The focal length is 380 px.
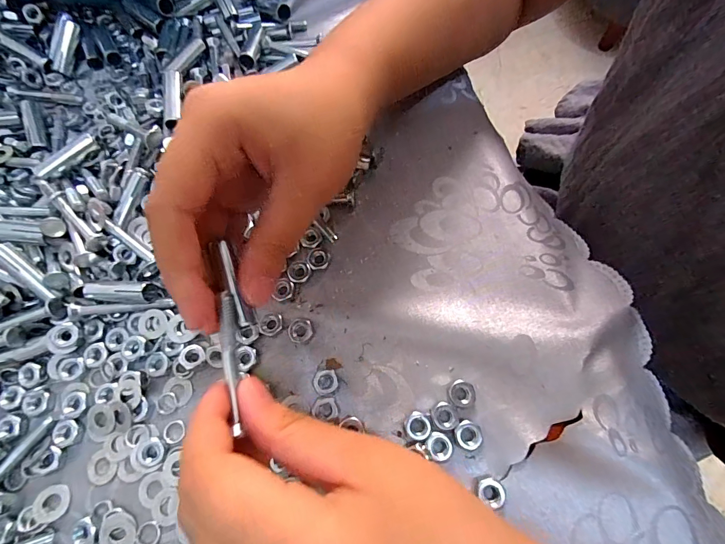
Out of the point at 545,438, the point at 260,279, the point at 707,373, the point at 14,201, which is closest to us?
the point at 260,279

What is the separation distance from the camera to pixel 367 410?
0.643ft

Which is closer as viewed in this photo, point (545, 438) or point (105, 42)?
point (545, 438)

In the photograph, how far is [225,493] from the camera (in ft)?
0.335

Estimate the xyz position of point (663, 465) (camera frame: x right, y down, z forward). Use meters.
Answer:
(0.148, 0.095, 0.185)

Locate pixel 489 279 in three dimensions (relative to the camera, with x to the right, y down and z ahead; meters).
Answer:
(0.073, 0.004, 0.216)

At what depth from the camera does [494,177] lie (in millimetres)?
239

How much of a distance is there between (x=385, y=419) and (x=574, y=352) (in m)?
0.105

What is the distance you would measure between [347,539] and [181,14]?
349 millimetres

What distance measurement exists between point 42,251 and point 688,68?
369mm

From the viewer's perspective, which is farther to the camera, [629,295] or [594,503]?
[629,295]

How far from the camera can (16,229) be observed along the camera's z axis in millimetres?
215

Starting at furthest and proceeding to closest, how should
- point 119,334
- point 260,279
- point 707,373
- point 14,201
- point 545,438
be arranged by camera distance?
point 707,373
point 14,201
point 119,334
point 545,438
point 260,279

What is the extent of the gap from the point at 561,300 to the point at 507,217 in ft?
0.188

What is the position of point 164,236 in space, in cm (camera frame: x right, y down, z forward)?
(-6.7, -1.2, 12.7)

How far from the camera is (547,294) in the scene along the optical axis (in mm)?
211

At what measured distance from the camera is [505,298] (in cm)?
21.1

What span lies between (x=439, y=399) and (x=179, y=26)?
322 millimetres

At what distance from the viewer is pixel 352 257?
0.226 meters

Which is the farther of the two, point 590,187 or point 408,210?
point 590,187

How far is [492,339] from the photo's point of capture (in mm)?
202

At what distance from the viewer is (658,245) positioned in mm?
264

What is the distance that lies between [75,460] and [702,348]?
39.9 cm
